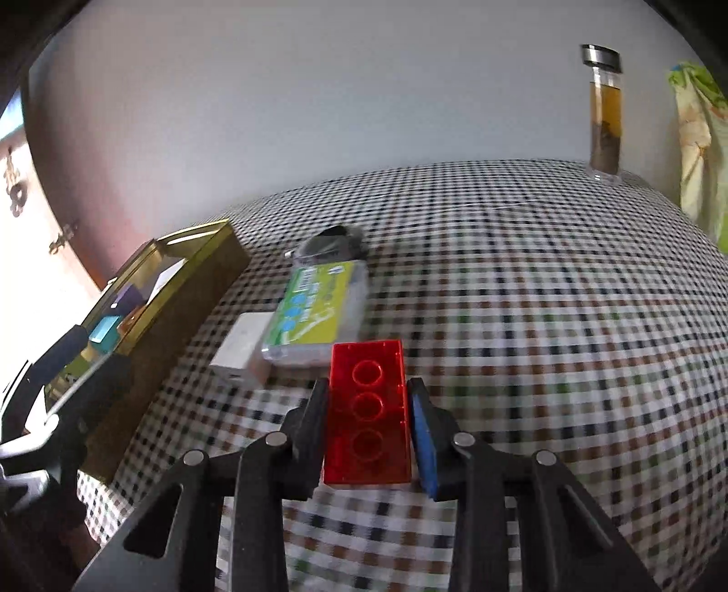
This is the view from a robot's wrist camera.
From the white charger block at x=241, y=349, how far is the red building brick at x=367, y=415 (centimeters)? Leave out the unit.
9.4
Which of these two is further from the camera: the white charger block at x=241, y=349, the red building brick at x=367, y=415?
white charger block
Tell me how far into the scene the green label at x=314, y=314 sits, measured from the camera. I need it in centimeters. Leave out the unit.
15.5
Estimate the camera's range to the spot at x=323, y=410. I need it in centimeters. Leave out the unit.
9.5
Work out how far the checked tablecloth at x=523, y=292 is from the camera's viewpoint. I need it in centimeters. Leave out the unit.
16.3
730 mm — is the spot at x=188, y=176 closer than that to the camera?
Yes.
